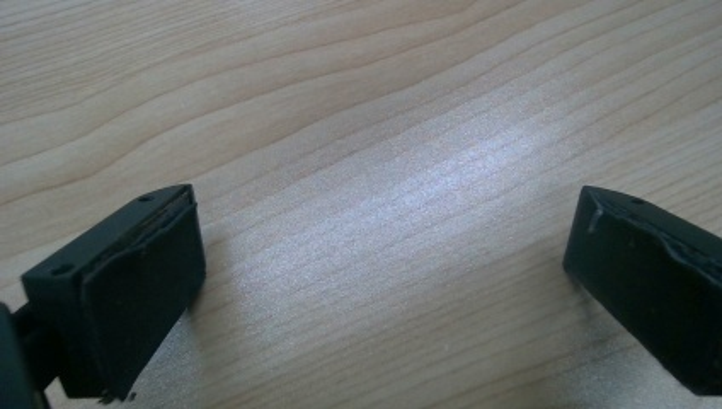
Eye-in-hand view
Q1. Tell me if the spot at 234,65 is nearer to the camera than 70 millimetres.
A1. no

Q2. What's the distance from my viewpoint to the spot at 550,220? [millimeters] Roughly is fine. Spell it out.
A2. one hundred twenty-seven millimetres

Q3. depth of the spot at 574,237
[millimeters] Roughly is fine. Spell it out.
A3. eighty-nine millimetres

Q4. How far is the spot at 2,121 from where the picture was taken? [millimeters] Roughly is fine. Spell it out.
A4. one hundred forty millimetres

